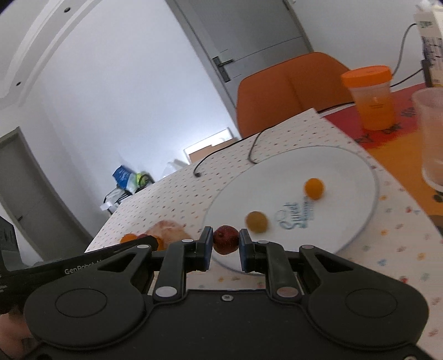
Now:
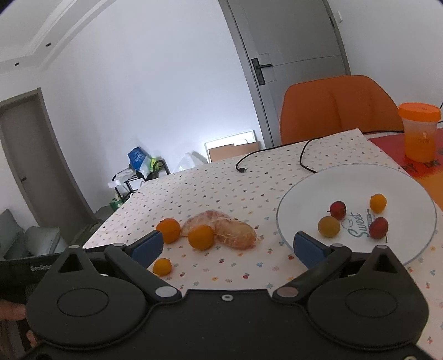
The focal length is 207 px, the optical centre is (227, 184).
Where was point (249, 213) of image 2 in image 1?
[195, 217]
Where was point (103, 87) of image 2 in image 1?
[78, 114]
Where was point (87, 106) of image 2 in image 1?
[66, 135]
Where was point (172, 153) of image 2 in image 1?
[155, 165]
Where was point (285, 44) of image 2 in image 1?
[243, 36]
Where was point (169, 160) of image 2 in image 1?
[154, 172]
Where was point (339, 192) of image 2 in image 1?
[275, 182]
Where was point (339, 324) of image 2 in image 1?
on the gripper
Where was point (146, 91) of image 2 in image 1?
[119, 110]
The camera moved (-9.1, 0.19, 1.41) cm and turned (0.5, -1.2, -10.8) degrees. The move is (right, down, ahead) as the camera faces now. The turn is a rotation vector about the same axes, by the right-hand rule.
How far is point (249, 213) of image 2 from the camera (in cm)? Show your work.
Same point in image 1: (195, 217)
Lens distortion: small
With the camera's turn undone = (195, 217) rotated by (-0.5, 1.2, 10.8) degrees = (194, 213)
Shift in x = 194 - 249 = -55 px
Pixels from centre = 194 - 227 = -33 px
Depth = (focal length * move right - pixels from centre * move ahead) / shift = (207 * (-9.1) - (-33) * 1.41) / (-55) = (-1883.7 - (-46.53)) / (-55) = -1837.17 / (-55) = 33.4 cm
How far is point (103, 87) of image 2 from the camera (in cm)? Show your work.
Same point in image 1: (78, 114)
Lens distortion: too large to triangulate
Depth by eye ~ 171.5 cm
